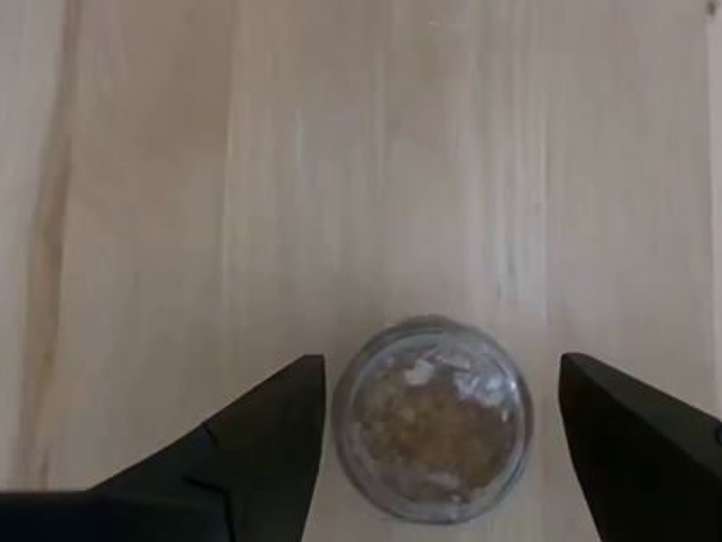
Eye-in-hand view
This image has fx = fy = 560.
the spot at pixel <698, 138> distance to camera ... 16 cm
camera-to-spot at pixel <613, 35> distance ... 16 cm
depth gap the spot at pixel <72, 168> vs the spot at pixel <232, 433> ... 10 cm
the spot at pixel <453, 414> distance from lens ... 10 cm
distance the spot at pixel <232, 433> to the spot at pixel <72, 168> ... 13 cm
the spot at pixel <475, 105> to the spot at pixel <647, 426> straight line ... 11 cm
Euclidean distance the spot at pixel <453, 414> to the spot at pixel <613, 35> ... 13 cm
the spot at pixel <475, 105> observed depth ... 16 cm
